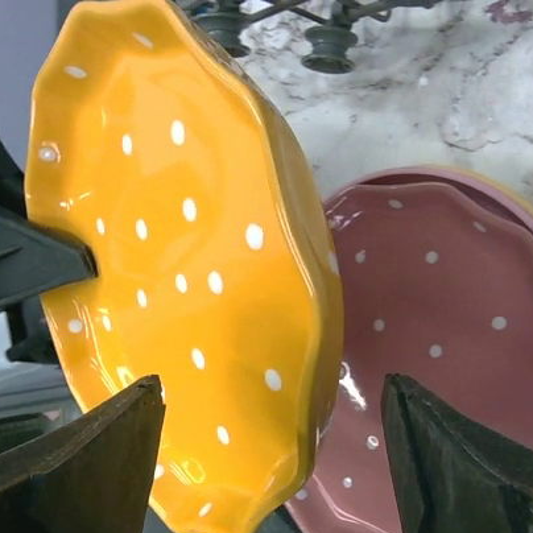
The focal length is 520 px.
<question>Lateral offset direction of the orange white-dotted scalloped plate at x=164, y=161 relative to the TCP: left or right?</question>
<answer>Should be left.</answer>
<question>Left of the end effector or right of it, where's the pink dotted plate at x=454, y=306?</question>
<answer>Right!</answer>
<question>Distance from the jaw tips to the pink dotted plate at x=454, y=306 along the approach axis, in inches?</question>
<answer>3 in or so.</answer>
